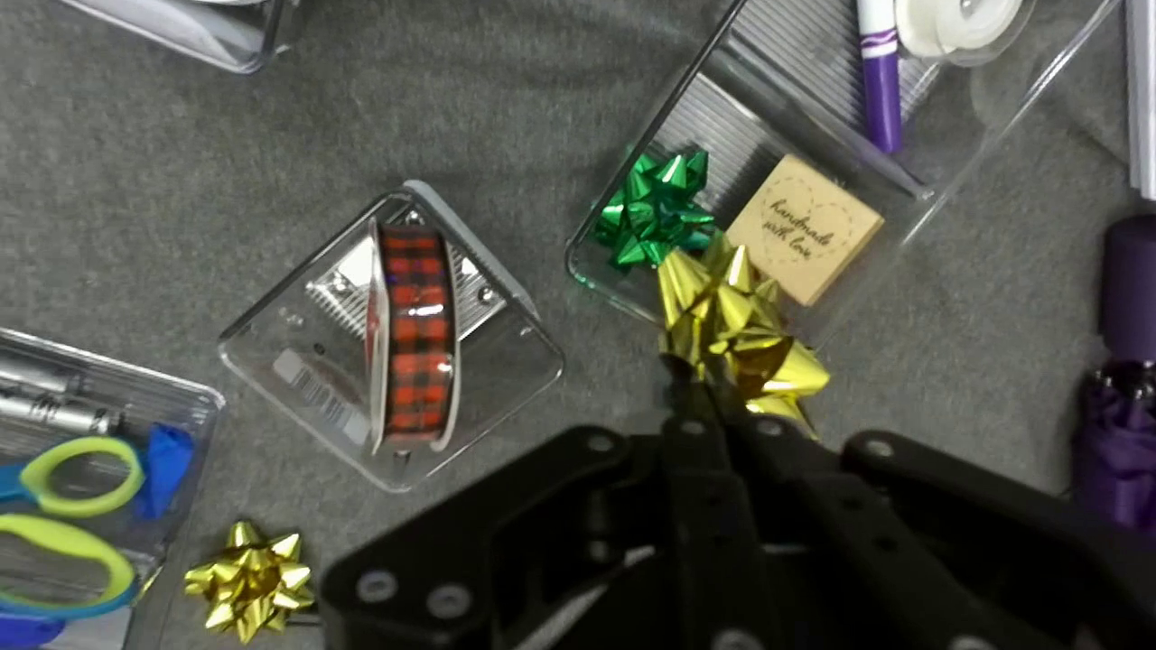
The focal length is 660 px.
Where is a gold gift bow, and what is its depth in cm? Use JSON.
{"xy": [744, 329], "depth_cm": 15.9}
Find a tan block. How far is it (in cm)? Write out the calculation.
Location: (805, 231)
Edges: (755, 192), (847, 265)
Size in the image = sqrt((847 - 755)^2 + (265 - 192)^2) = 117 px
Physical size ≈ 5.3 cm
Depth = focal length * physical size / size in the image = 660 * 5.3 / 117 = 29.9 cm
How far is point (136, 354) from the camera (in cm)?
33.1
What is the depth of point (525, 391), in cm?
36.3
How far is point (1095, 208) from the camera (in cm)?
34.5
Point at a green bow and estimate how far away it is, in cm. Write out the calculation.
Location: (652, 212)
Edges: (600, 216), (698, 205)
Size in the image = sqrt((698 - 600)^2 + (216 - 205)^2) = 99 px
Physical size ≈ 4.6 cm
Depth = focal length * physical size / size in the image = 660 * 4.6 / 99 = 30.7 cm
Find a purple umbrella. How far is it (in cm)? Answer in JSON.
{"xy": [1120, 442], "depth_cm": 37.2}
